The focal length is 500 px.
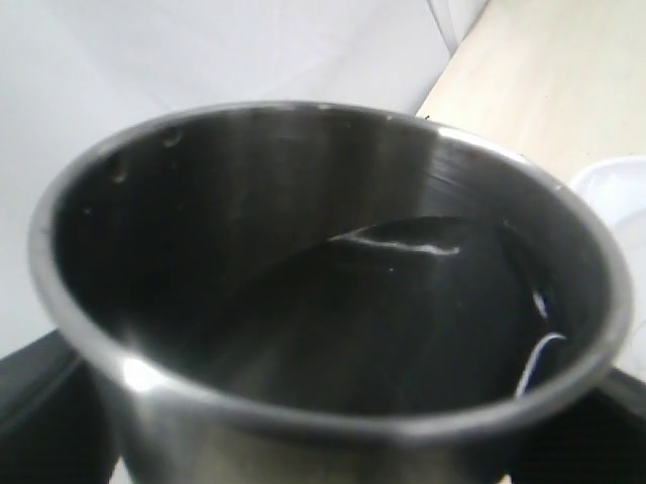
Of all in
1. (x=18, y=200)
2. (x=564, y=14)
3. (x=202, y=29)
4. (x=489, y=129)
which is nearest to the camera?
(x=18, y=200)

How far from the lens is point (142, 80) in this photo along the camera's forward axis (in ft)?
1.27

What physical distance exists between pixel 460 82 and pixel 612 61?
181 millimetres

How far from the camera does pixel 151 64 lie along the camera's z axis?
0.39 m

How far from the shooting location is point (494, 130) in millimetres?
516

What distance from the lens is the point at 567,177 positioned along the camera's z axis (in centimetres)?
40.8

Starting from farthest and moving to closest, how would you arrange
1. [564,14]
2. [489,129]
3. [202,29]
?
1. [564,14]
2. [489,129]
3. [202,29]

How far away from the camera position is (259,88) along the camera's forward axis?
0.47 meters

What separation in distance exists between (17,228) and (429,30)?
1.836ft

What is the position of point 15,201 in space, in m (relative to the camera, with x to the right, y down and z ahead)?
(-0.196, -0.012, 0.321)

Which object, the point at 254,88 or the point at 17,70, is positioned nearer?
the point at 17,70

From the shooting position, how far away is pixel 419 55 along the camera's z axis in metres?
0.66

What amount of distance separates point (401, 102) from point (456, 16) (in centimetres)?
20.4

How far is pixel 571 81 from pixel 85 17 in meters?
0.45

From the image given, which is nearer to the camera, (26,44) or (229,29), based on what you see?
(26,44)

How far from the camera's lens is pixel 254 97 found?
1.522 ft

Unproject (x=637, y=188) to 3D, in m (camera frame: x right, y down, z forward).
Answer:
(0.228, -0.023, 0.361)

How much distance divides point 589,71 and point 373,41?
23.3 centimetres

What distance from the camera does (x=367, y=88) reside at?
22.84 inches

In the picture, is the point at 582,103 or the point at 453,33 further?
the point at 453,33

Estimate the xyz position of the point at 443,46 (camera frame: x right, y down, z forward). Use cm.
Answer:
(17.3, -24.3, 70.4)

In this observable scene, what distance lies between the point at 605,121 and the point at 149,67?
0.38 meters

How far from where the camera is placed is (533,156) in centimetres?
45.2
